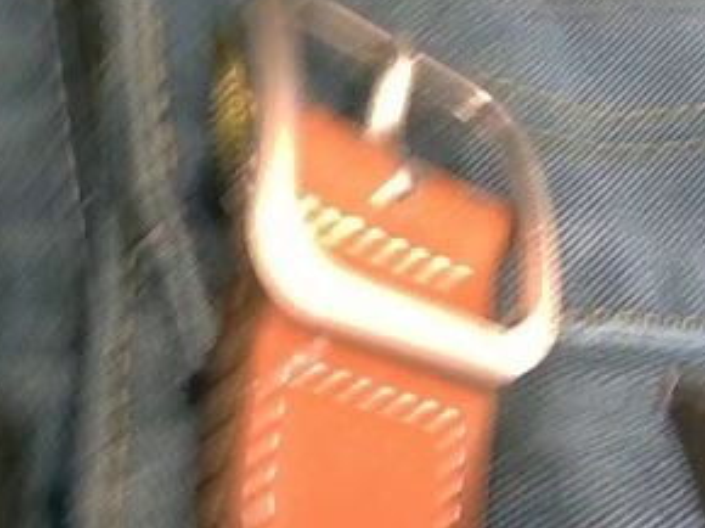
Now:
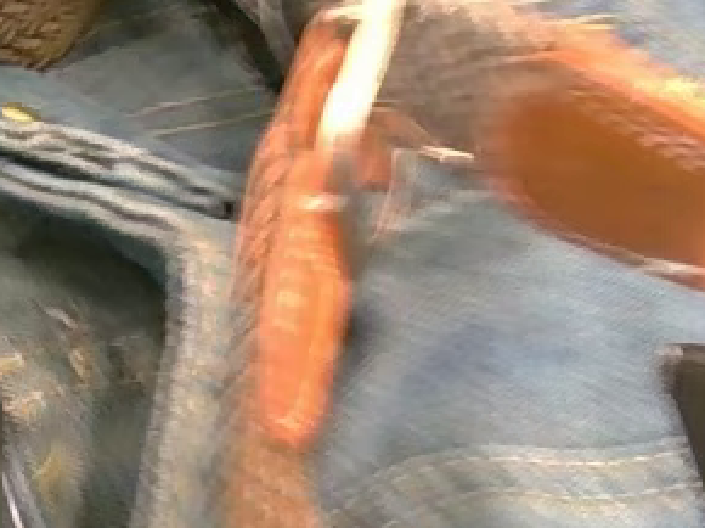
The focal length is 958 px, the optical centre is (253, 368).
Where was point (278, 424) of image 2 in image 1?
moved
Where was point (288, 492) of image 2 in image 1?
moved
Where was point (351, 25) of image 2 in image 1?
moved
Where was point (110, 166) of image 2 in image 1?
moved
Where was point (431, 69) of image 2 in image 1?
moved
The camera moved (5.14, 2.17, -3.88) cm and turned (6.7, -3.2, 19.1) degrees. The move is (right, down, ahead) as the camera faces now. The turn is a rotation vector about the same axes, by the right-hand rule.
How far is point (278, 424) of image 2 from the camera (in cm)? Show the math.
Match in image 1: it moved, so can't triangulate
Depth by eye ≈ 9.8 cm
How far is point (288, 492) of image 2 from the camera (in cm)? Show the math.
Match in image 1: it moved, so can't triangulate
Depth by eye ≈ 9.6 cm
